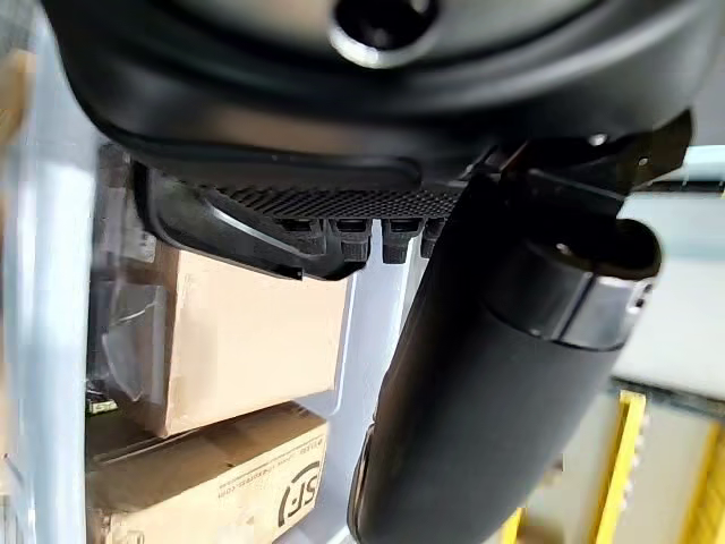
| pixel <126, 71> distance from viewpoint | 4.8 centimeters |
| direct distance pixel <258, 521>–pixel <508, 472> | 43.0 centimeters |
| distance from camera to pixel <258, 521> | 40.5 centimeters |
